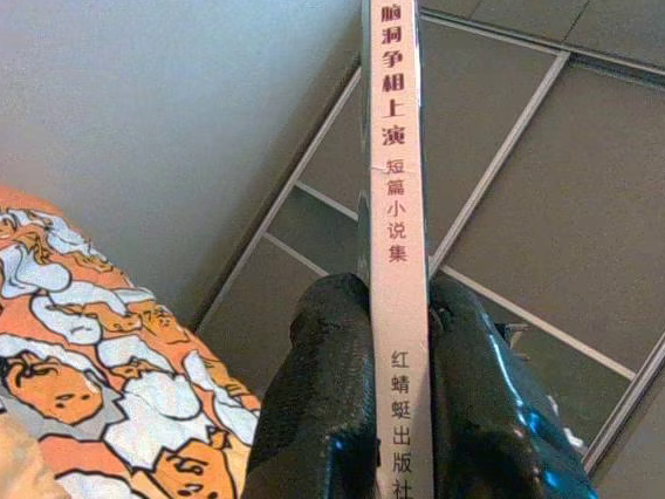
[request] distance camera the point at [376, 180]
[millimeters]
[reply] 82
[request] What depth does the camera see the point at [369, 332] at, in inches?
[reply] 2.9
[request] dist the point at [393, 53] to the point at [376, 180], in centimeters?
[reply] 2.7
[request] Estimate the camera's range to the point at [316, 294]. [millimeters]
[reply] 83
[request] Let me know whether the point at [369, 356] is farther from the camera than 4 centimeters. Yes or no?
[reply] yes
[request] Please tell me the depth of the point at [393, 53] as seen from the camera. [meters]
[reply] 0.091
